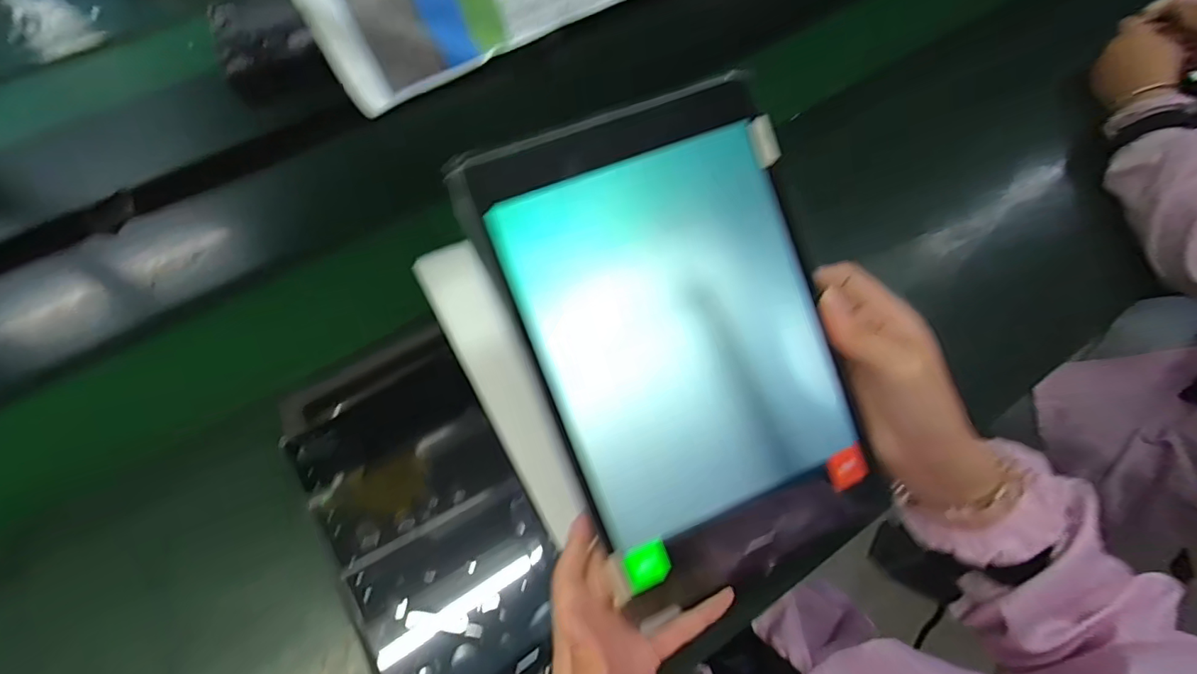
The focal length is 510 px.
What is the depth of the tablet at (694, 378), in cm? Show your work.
Edge pixels: (597, 114), (753, 609)
Physical size: about 28.3 cm
Size in the image = sqrt((753 - 597)^2 + (609 - 114)^2) = 519 px
Depth = focal length * physical size / size in the image = 510 * 28.3 / 519 = 27.8 cm
